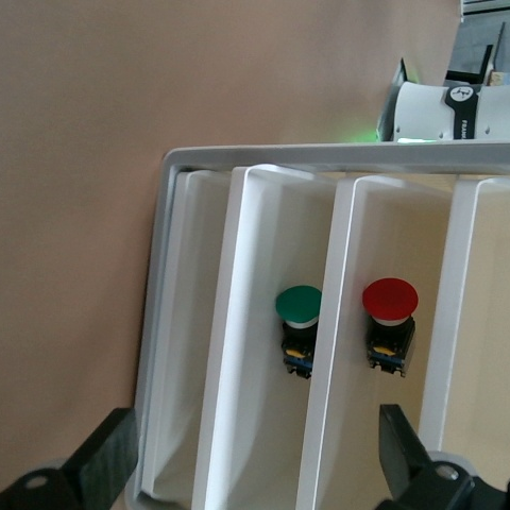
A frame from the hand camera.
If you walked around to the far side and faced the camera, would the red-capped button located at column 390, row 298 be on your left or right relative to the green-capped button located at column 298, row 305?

left

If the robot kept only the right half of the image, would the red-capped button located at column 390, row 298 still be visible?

yes

